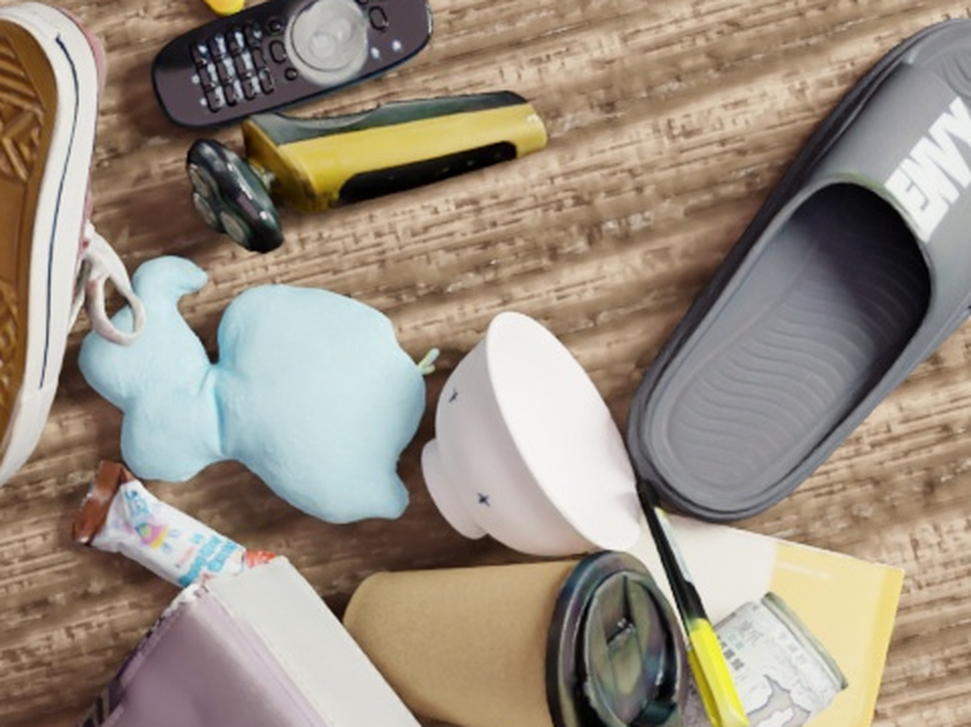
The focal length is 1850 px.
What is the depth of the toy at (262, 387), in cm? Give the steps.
Edge pixels: (78, 350), (418, 427)
Actual size parallel to the image plane ≈ 16.3 cm
Size in the image = √((418 - 78)² + (427 - 350)²) = 349 px
Depth = focal length · actual size / size in the image = 1850 · 16.3 / 349 = 86.4 cm
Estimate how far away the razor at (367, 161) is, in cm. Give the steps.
Edge pixels: (203, 221), (527, 100)
Actual size parallel to the image plane ≈ 16.1 cm
Size in the image = √((527 - 203)² + (221 - 100)²) = 346 px
Depth = focal length · actual size / size in the image = 1850 · 16.1 / 346 = 86.1 cm
